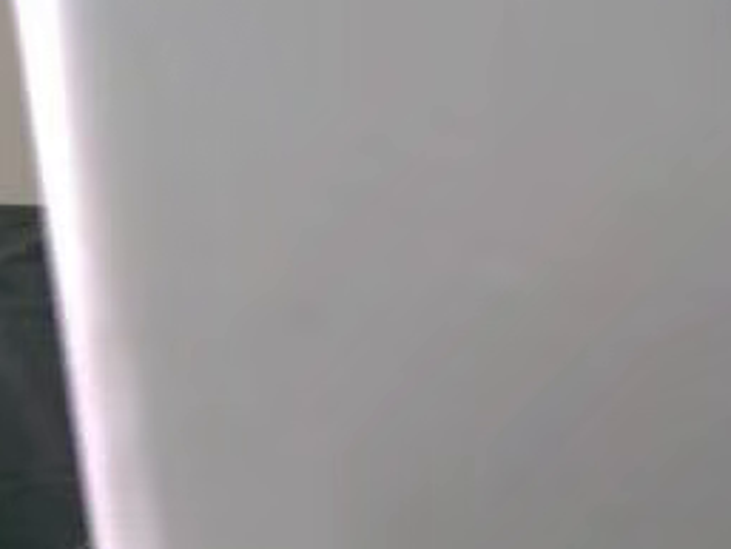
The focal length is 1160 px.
Give the depth of the point at column 251, row 1 relative to the camera. Answer in a sentence.
I'd say 48 mm.
Give the depth of the point at column 234, row 339 relative to the camera. Answer in a sentence.
I'd say 53 mm.
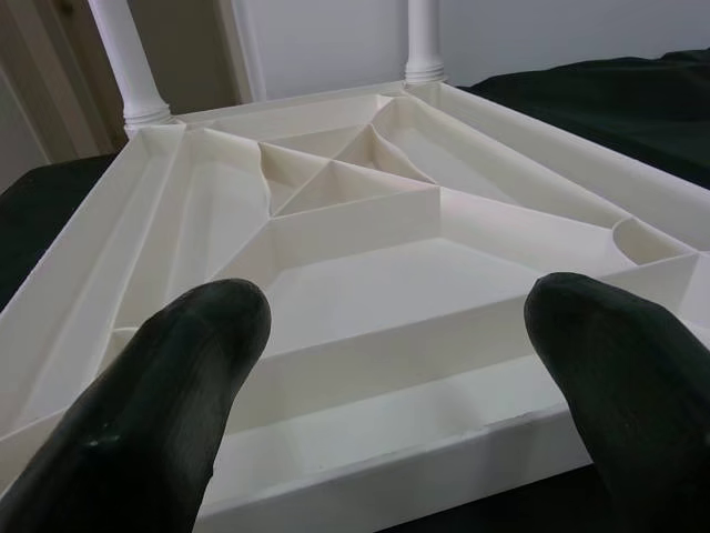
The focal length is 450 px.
Give the depth of the point at column 391, row 254 relative to the camera. Answer in a sentence.
I'd say 262 mm.
Give the depth of the point at column 409, row 329 relative to the camera. Answer in a sentence.
I'd say 160 mm.
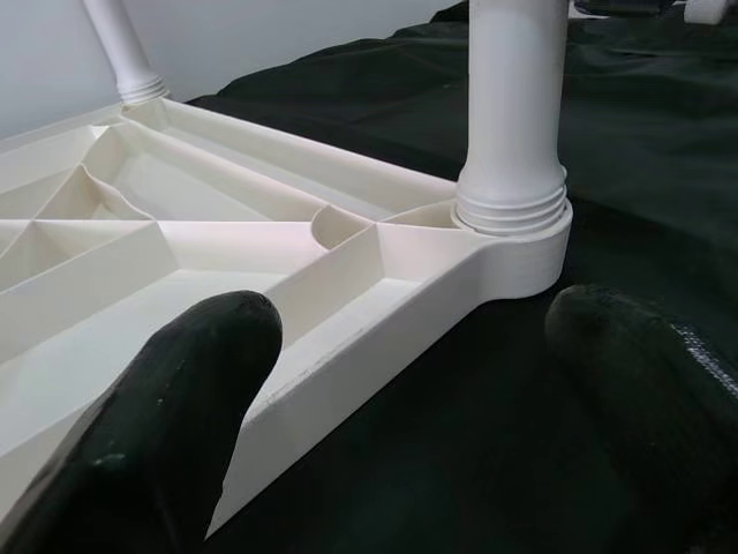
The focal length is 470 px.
Give the depth of the point at column 650, row 227 relative to the camera. Answer in a sentence.
I'd say 274 mm.
Give the depth of the point at column 385, row 499 relative to the camera. Answer in a sentence.
I'd say 168 mm.
